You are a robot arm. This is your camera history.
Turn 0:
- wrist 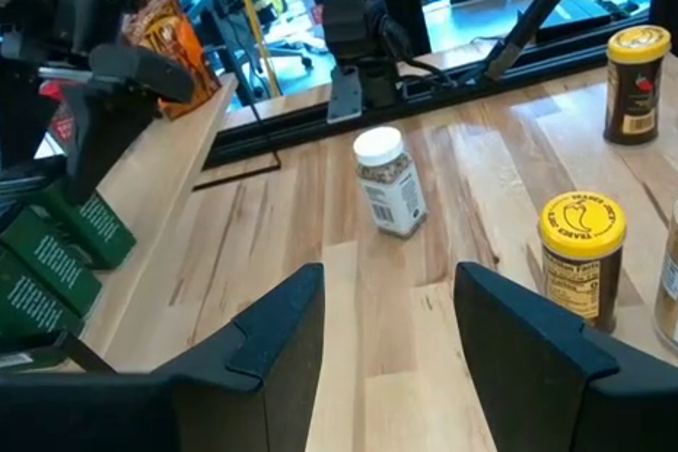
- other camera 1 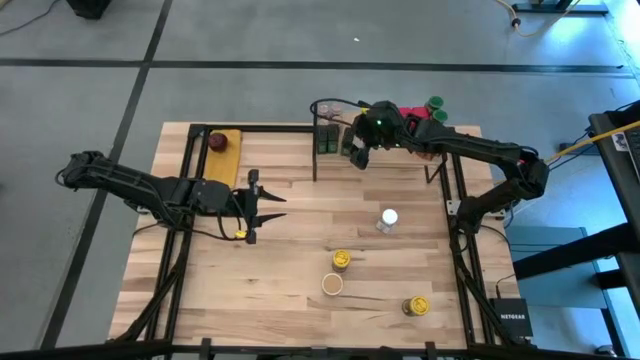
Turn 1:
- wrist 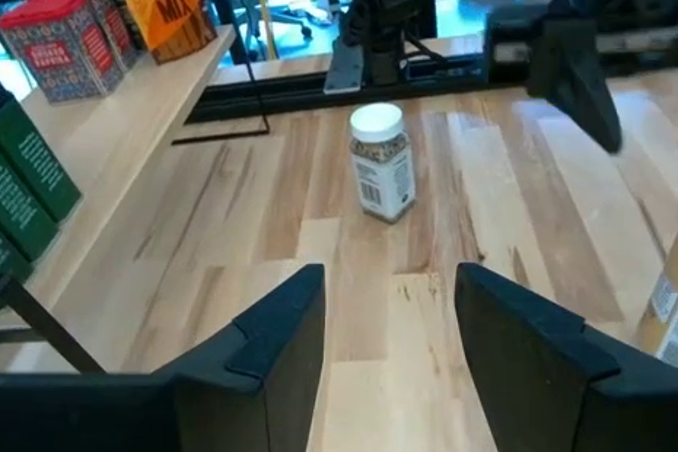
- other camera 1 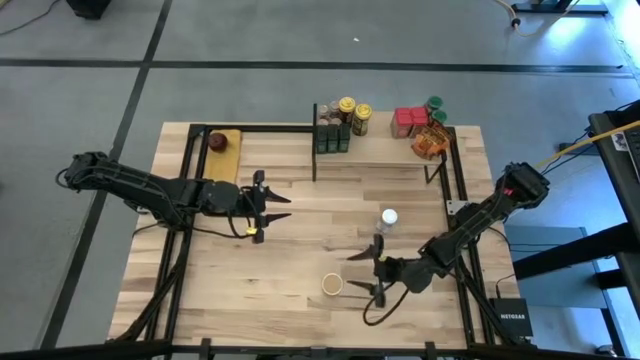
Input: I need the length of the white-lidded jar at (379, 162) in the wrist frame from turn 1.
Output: I'd put the white-lidded jar at (379, 162) in the wrist frame from turn 1 at 11.3 cm.
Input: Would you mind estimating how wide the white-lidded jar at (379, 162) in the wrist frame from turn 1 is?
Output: roughly 5.2 cm
